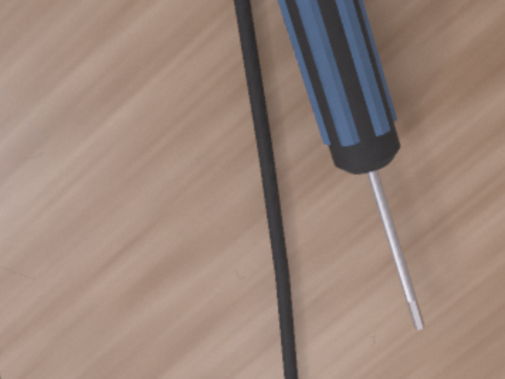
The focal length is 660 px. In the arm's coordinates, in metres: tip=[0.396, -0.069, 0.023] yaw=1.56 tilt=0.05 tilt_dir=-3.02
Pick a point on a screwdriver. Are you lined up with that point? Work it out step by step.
Screwdriver: at (342, 75)
Going straight down, the gripper lands at: (300, 172)
Gap right in the image ≈ 0.012 m
Gap up in the image ≈ 0.032 m
Image right, in the arm's axes = (cos(yaw), sin(yaw)) = (cos(1.56), sin(1.56)) = (0.011, 1.000)
Image up, in the arm's axes = (-sin(yaw), cos(yaw)) = (-1.000, 0.011)
Move = gap right × image right + gap up × image up = 0.012 × (0.011, 1.000) + 0.032 × (-1.000, 0.011) = (-0.032, 0.012) m
New position = tip + move = (0.396, -0.069) + (-0.032, 0.012) = (0.364, -0.057) m
Distance to move = √((-0.032)² + 0.012²) = 0.034 m
Lined up (within 0.02 m)? 0.034 ≥ 0.02, so no
